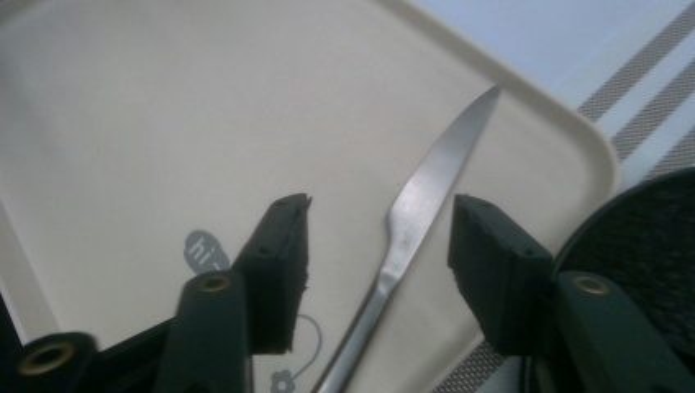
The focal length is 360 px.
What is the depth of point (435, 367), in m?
0.149
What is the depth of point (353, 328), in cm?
15.4
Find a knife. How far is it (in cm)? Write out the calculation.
Position in the image: (418, 202)
Edges: (388, 230), (419, 246)
Size in pixels = √((419 - 388)² + (246 - 230)²) = 35 px
Physical size ≈ 1.6 cm
Distance = focal length × physical size / size in pixels = 360 × 1.6 / 35 = 16.5 cm
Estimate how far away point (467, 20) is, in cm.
22.3
